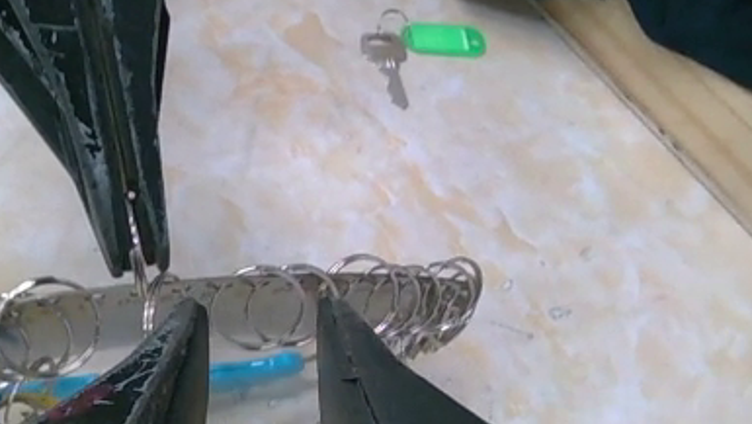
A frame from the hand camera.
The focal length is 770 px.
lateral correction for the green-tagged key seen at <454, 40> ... right
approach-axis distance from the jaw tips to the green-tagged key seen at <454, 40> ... 26.4 cm
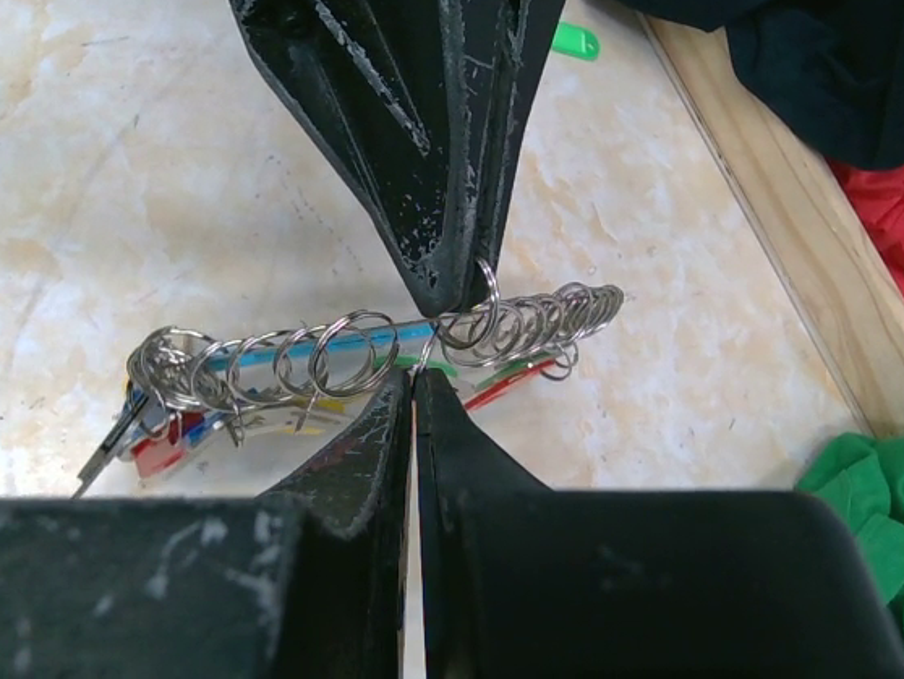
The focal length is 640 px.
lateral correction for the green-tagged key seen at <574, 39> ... right
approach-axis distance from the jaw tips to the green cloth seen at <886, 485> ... 5.2 cm
